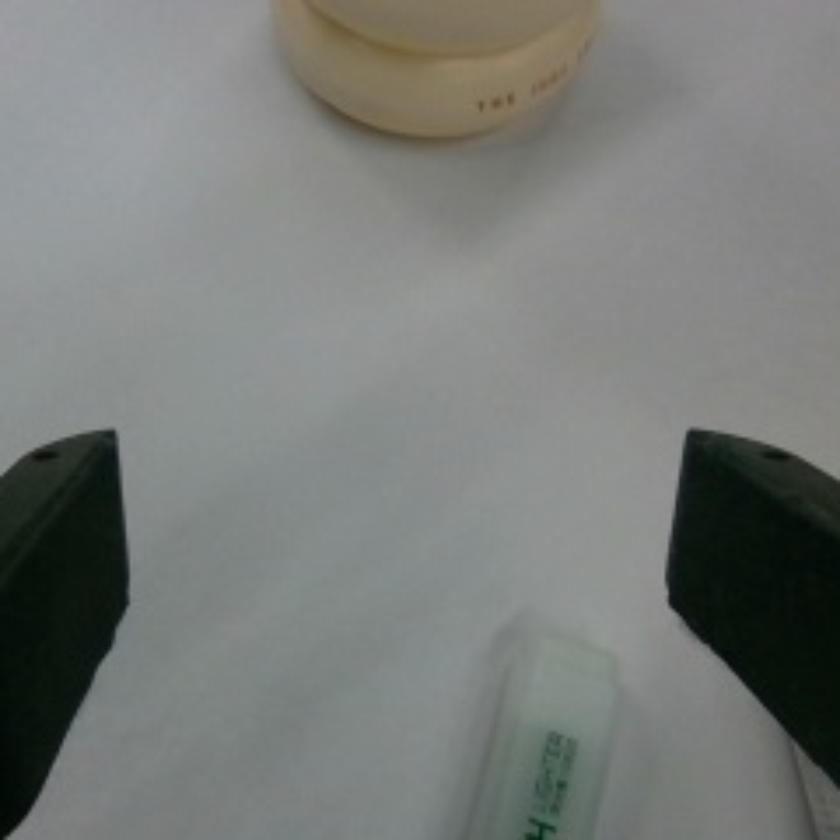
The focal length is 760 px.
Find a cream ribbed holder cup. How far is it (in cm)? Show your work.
Position in the image: (432, 68)
Edges: (295, 68), (575, 68)
Span in the image = 575 - 295 = 280 px
Physical span ≈ 8.3 cm
Depth = focal length · physical span / span in the image = 760 · 8.3 / 280 = 22.5 cm
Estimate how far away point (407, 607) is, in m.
0.19
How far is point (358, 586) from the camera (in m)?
0.19
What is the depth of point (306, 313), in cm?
21.9
